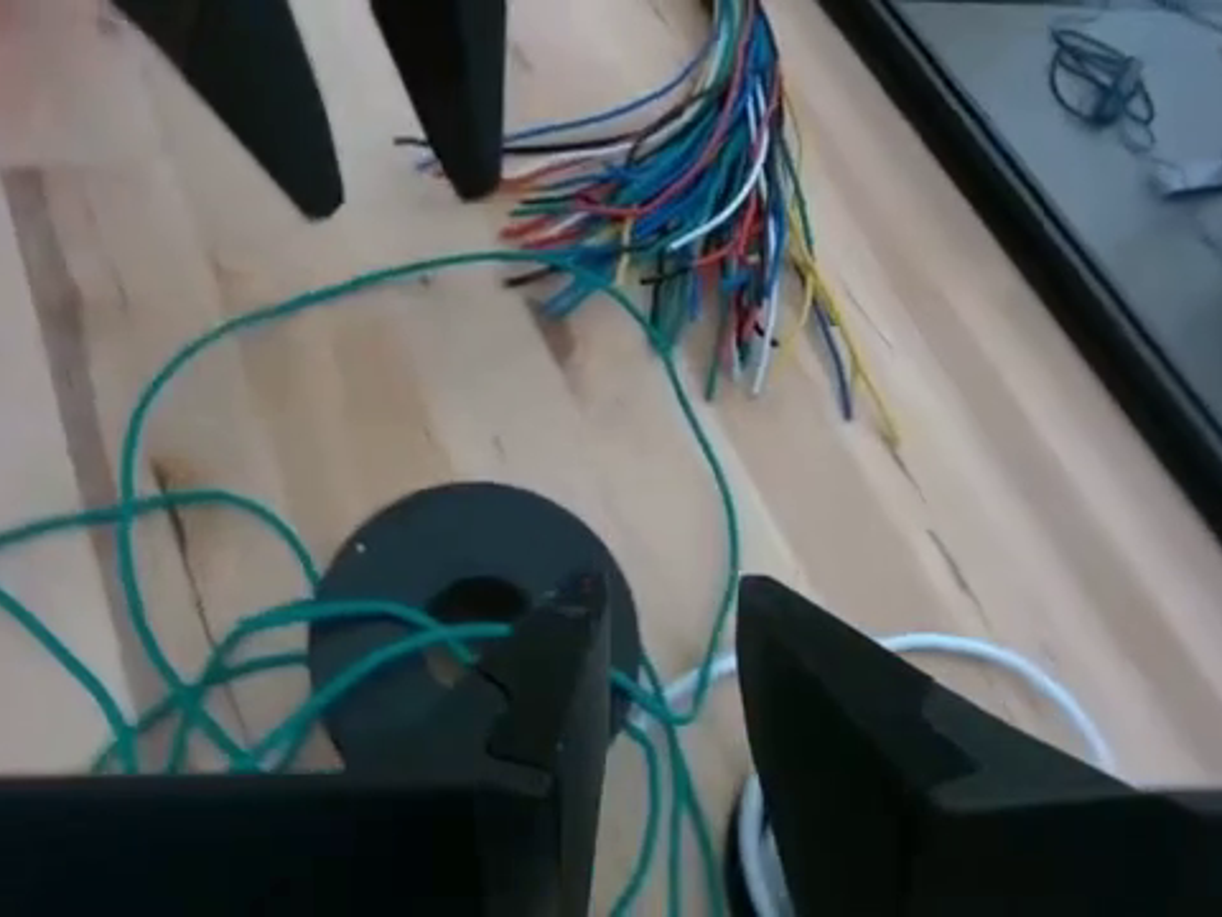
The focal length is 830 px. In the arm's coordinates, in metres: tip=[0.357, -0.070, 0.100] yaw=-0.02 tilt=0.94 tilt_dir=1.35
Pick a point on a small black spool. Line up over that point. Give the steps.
Small black spool: at (469, 548)
Where the gripper would land: (525, 765)
Offset right in the image ≈ -0.022 m
Offset up in the image ≈ 0.035 m
Image right, in the arm's axes = (cos(yaw), sin(yaw)) = (cos(-0.02), sin(-0.02)) = (1.000, -0.020)
Image up, in the arm's axes = (-sin(yaw), cos(yaw)) = (0.020, 1.000)
Move = offset right · image right + offset up · image up = -0.022 · (1.000, -0.020) + 0.035 · (0.020, 1.000) = (-0.021, 0.035) m
New position = tip + move = (0.357, -0.070) + (-0.021, 0.035) = (0.336, -0.035) m
Length of the move = √((-0.021)² + 0.035²) = 0.041 m
Lined up before moving (within 0.02 m)? 0.041 ≥ 0.02, so no
